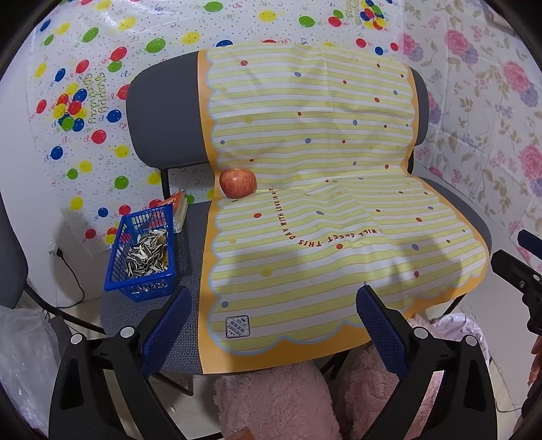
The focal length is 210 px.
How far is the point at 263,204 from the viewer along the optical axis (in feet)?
1.37

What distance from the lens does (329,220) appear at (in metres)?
0.34

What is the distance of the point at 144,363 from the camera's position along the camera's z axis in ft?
0.18

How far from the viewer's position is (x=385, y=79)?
1.262ft

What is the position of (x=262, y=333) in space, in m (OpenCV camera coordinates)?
(-0.012, 0.119, 0.220)

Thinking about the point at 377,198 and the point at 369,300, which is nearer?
the point at 369,300

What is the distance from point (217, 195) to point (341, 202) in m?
0.28

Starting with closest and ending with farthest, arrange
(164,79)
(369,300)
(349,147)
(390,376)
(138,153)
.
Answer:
1. (369,300)
2. (390,376)
3. (164,79)
4. (138,153)
5. (349,147)

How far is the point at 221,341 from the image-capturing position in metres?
0.21

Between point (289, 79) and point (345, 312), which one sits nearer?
point (345, 312)

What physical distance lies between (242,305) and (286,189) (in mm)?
311

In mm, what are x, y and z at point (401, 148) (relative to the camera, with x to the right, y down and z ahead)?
(374, -239, 490)

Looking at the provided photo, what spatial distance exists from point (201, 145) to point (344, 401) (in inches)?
22.22

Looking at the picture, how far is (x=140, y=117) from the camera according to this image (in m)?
0.35

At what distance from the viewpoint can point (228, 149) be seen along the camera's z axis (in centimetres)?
42.7

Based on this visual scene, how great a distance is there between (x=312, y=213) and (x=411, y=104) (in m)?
0.46

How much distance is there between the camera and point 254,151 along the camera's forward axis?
1.441 feet
